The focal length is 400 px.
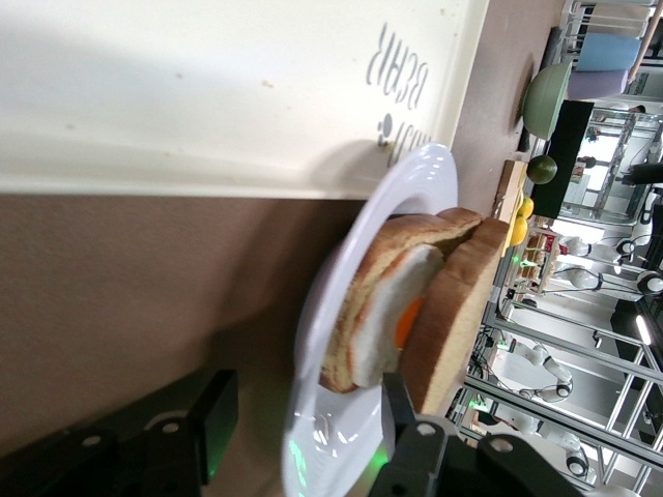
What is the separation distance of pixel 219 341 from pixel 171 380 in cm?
2.3

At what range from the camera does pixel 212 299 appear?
0.143 m

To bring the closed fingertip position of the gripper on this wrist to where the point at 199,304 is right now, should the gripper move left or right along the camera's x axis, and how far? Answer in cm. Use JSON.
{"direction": "left", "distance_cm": 3.6}

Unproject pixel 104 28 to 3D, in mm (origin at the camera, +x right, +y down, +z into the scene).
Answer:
(-49, -48, 85)

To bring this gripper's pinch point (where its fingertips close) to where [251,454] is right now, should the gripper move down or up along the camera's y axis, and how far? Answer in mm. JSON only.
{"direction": "down", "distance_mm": 38}

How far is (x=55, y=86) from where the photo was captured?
80 mm

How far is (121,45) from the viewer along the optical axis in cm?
8.9

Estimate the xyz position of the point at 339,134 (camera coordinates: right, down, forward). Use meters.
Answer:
(0.002, -0.055, 0.185)

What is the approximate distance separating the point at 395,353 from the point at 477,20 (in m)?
0.251

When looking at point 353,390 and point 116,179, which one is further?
point 353,390

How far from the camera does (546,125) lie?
27.95 inches

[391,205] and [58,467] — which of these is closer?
[58,467]

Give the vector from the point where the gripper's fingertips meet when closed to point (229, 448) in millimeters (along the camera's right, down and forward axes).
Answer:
(-37, 26, 15)

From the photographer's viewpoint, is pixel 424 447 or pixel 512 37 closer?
pixel 424 447

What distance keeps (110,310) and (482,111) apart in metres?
0.440

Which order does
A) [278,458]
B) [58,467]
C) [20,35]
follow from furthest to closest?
[278,458], [58,467], [20,35]

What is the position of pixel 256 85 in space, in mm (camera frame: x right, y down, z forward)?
(-26, -55, 130)

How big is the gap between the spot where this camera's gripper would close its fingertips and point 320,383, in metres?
0.057

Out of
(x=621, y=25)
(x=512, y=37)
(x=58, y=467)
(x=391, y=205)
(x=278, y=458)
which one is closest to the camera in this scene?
(x=58, y=467)

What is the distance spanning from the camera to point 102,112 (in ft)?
0.293

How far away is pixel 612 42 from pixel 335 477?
1.059 metres

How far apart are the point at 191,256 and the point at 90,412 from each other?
0.170ft

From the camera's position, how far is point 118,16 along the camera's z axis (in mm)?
87

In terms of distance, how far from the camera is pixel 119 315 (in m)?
0.111

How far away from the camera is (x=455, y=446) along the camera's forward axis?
11.3cm

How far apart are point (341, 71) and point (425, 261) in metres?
0.116

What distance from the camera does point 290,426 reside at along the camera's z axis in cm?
15.5
